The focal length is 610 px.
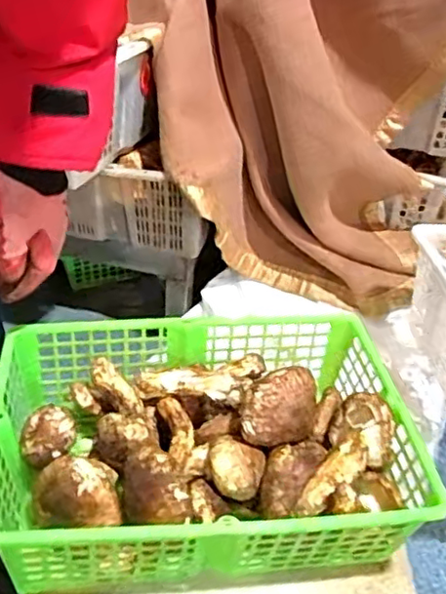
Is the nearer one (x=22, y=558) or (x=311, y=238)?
(x=22, y=558)

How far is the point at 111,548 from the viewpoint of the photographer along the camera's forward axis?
1.440ft

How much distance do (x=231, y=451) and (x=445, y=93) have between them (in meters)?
0.794

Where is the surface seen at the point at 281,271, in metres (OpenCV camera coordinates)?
(0.099, -0.044, 1.050)

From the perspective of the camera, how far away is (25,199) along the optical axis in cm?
45.7

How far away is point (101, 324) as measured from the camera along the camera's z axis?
570 mm

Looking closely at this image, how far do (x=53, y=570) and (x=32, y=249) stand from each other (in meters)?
0.244

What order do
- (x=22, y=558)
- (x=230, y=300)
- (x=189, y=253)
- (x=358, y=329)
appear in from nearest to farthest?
(x=22, y=558) → (x=358, y=329) → (x=189, y=253) → (x=230, y=300)

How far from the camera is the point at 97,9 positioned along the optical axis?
39.4 centimetres

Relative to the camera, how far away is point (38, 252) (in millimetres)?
496

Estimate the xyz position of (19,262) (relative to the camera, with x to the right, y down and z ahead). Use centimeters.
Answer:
(-16.7, -2.8, 49.0)

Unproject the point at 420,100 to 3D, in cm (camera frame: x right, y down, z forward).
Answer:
(32.4, -32.3, 100.3)

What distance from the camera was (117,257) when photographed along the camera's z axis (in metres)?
0.995

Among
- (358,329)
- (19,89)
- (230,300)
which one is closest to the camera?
(19,89)

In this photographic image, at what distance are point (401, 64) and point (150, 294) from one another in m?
0.601

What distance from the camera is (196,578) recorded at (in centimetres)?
51.1

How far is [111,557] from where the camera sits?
1.480 ft

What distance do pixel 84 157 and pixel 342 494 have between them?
311 mm

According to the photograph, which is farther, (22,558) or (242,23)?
(242,23)

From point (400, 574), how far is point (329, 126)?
572 mm

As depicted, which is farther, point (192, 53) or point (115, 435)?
point (192, 53)

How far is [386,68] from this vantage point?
0.967 metres

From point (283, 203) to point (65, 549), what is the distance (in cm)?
67.1
